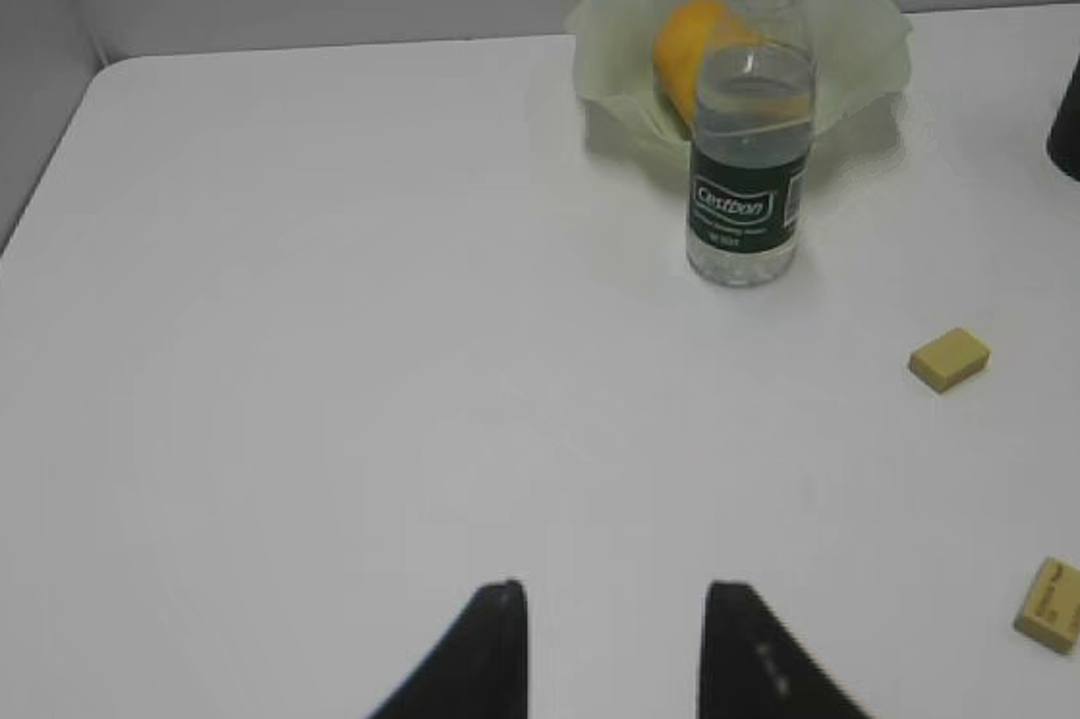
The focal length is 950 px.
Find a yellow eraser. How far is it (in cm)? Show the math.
Pixel: (1051, 615)
Endpoints: (1040, 642), (1075, 571)
Span in pixels = sqrt((1075 - 1040)^2 + (642 - 571)^2) = 79 px
Real span: about 3.2 cm
Distance from the camera = focal length * real span / span in pixels = 950 * 3.2 / 79 = 38.5 cm
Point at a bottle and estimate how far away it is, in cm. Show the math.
Pixel: (756, 74)
Endpoints: (696, 121), (811, 129)
Span in pixels = sqrt((811 - 696)^2 + (129 - 121)^2) = 115 px
Real span: about 5.4 cm
Distance from the camera = focal length * real span / span in pixels = 950 * 5.4 / 115 = 44.6 cm
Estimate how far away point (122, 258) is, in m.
0.533
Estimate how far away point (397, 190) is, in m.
0.570
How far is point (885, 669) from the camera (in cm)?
36.3
